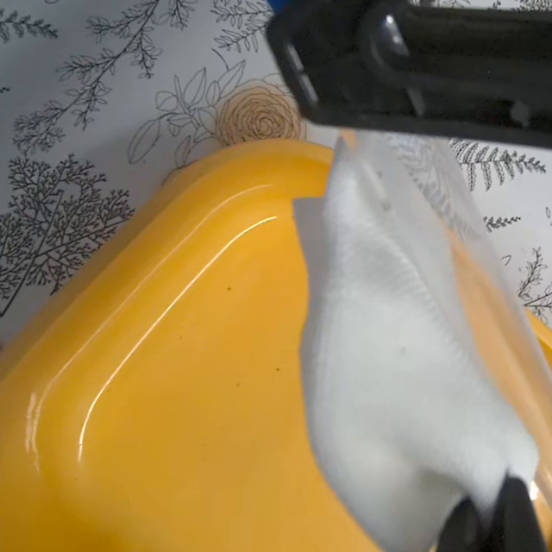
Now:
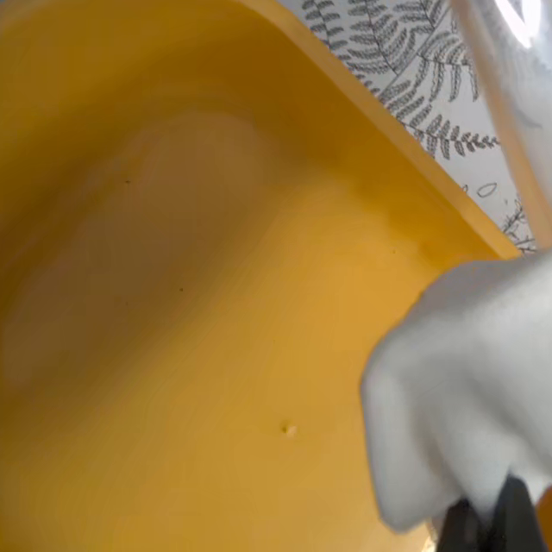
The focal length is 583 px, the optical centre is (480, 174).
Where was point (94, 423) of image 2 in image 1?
[222, 481]
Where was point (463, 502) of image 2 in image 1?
on the gripper
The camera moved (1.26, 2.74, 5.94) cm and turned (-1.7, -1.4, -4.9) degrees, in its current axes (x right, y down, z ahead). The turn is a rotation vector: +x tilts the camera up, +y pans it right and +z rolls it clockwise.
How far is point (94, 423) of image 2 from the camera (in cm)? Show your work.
Same point in image 1: (222, 481)
Lens distortion: small, but non-square pixels can throw off triangulation
Depth by eye ≈ 18.2 cm
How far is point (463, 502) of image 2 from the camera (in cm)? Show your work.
Same point in image 1: it moves with the camera, so can't triangulate
Depth by eye ≈ 8.7 cm
